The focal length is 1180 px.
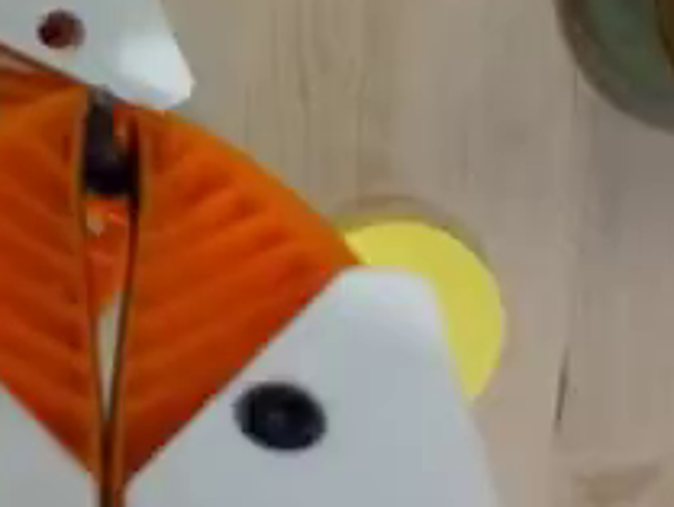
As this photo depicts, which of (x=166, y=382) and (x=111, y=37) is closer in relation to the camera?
(x=166, y=382)

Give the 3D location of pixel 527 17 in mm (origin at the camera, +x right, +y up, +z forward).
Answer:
(71, 90, 467)

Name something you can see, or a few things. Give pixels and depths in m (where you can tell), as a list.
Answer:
- flat yellow ring [440, 285]
- light wooden plank counter [385, 62]: 0.453 m

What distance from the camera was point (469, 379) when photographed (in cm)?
48.2

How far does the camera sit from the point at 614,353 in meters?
0.521

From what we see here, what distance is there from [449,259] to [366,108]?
0.213 feet

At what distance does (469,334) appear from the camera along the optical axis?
0.478 meters

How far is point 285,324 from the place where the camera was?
15.9 cm

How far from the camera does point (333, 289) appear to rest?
0.536 feet

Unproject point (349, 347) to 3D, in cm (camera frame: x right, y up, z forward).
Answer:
(0.1, -1.1, 15.4)

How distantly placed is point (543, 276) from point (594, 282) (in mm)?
22

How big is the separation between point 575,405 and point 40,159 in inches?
15.04

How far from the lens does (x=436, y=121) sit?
1.532 feet

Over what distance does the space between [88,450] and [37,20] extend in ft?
0.413

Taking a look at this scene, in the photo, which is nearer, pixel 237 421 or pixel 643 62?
pixel 237 421

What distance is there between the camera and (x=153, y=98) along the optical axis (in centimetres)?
24.9

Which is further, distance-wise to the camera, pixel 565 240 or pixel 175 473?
pixel 565 240

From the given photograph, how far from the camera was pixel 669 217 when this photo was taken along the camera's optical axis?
1.678 ft
